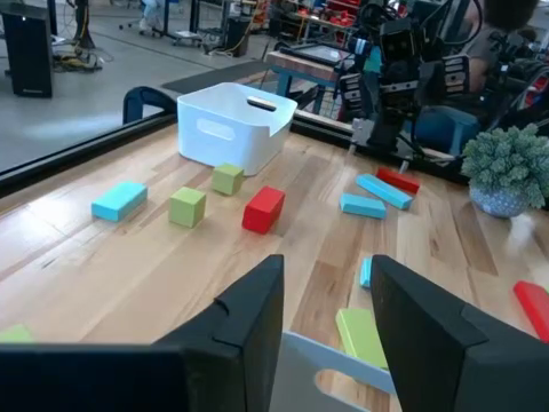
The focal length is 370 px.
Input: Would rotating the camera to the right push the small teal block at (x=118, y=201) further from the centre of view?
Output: yes
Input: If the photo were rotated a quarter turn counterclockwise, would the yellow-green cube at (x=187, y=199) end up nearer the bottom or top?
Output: bottom
